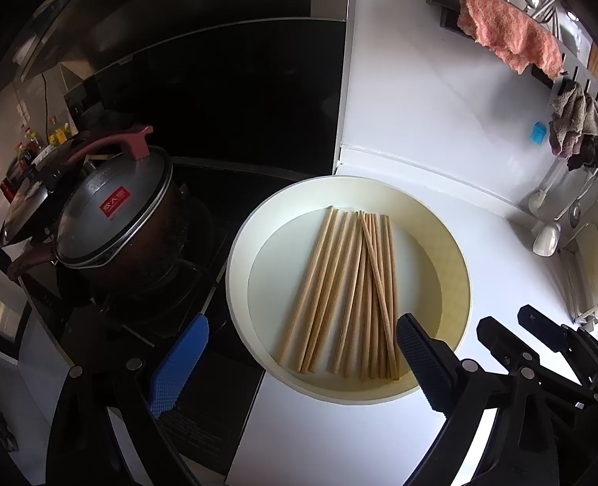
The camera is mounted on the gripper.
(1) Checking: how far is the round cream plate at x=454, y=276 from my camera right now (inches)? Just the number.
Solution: 10.4
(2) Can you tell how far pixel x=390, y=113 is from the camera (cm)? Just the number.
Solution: 36.5
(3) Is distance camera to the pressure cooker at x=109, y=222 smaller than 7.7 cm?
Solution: no
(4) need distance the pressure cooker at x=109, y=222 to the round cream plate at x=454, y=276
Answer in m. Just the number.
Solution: 0.406
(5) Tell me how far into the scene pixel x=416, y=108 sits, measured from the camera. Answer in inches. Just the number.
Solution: 13.3
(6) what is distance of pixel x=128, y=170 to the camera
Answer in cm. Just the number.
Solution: 21.6
